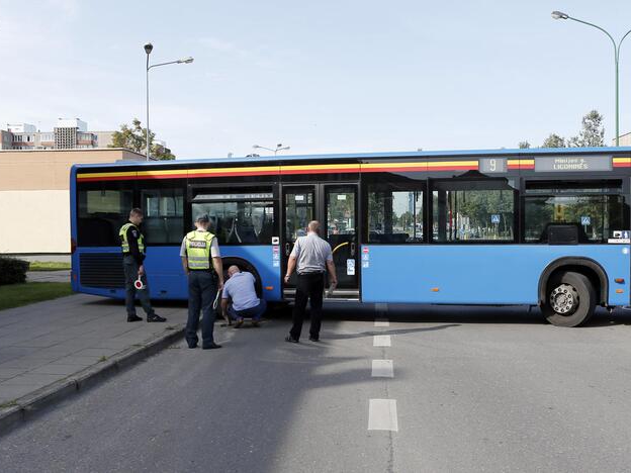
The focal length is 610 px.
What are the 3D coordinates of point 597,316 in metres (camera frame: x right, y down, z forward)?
(5.45, 1.56, 11.57)

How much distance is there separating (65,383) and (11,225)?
3644cm

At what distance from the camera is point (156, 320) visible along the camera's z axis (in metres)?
10.6

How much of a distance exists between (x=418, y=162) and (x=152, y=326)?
17.2 feet

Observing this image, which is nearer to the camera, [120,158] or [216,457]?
[216,457]

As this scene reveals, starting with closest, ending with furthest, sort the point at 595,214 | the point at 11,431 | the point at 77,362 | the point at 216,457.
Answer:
the point at 216,457 → the point at 11,431 → the point at 77,362 → the point at 595,214

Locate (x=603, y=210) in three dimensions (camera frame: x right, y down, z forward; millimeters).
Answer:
(4833, -434, 10039)

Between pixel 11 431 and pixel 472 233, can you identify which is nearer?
pixel 11 431

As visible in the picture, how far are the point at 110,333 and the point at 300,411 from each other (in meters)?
4.97

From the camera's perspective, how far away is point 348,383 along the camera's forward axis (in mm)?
6433

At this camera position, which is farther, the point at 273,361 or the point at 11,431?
the point at 273,361

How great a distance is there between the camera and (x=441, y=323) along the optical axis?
1086 centimetres

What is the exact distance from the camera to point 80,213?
13197 mm

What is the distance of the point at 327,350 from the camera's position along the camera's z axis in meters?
8.40

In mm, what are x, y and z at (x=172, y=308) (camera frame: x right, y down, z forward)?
(-2909, 1476, 12781)

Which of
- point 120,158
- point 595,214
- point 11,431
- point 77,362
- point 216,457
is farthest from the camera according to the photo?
point 120,158

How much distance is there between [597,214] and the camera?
32.9 ft

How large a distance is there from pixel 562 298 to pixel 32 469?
8517mm

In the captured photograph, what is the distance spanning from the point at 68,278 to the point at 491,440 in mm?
19063

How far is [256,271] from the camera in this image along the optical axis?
1147cm

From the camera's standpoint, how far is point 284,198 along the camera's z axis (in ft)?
37.4

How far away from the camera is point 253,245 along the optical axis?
11542 mm

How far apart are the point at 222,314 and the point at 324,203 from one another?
8.74 feet
